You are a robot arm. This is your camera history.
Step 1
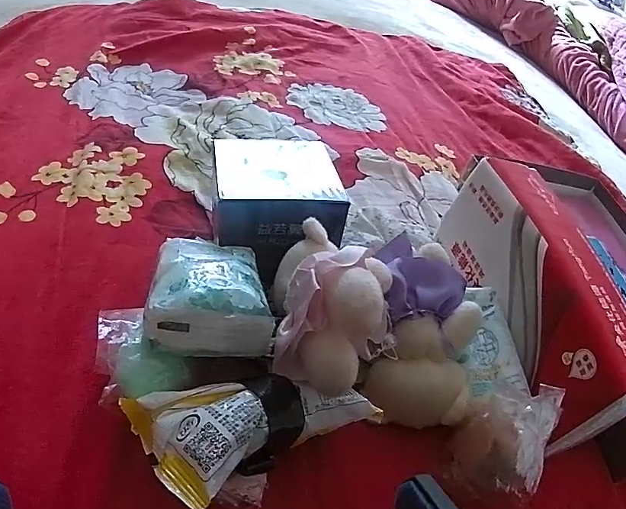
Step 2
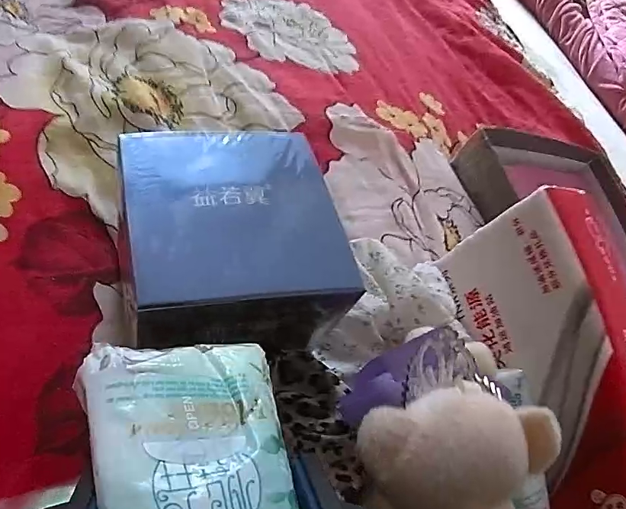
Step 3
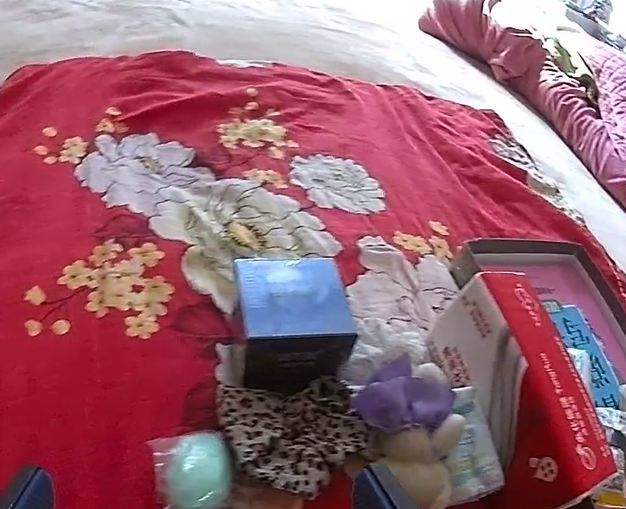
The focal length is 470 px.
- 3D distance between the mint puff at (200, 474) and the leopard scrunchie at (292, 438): 7.0cm
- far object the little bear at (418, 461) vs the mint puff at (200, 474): the little bear
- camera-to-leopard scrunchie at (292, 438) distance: 27.9cm
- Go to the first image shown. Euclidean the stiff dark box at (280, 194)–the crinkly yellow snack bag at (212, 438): 14.3cm
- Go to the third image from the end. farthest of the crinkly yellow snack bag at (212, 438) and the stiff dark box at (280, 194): the stiff dark box
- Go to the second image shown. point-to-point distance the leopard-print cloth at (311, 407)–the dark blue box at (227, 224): 7.4cm
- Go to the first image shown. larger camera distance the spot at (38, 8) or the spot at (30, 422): the spot at (38, 8)
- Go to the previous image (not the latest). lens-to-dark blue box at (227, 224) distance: 14.8cm
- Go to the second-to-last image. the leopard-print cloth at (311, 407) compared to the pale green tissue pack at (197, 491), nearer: the pale green tissue pack
